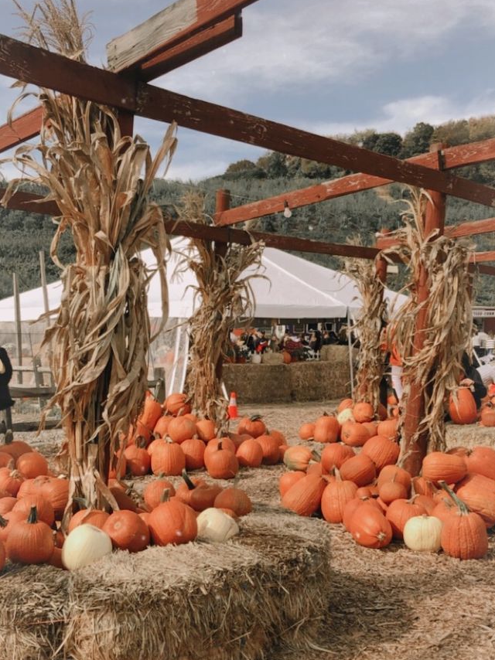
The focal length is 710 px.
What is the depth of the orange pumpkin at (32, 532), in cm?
281.2
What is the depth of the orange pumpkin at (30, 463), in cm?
405.5
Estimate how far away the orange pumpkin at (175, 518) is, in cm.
302.7
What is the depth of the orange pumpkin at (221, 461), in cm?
621.1
